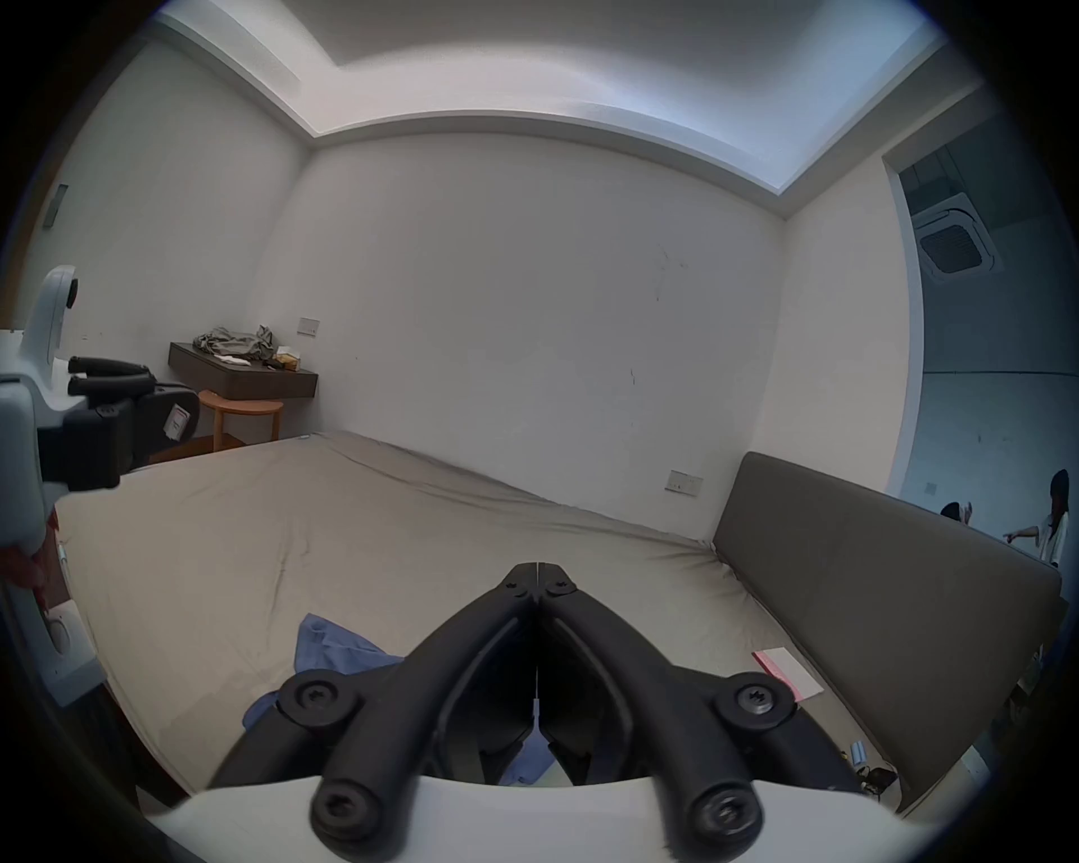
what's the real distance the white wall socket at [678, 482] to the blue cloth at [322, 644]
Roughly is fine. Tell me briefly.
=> 146 cm or so.
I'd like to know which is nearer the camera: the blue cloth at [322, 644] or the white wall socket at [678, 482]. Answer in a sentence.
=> The blue cloth is closer to the camera.
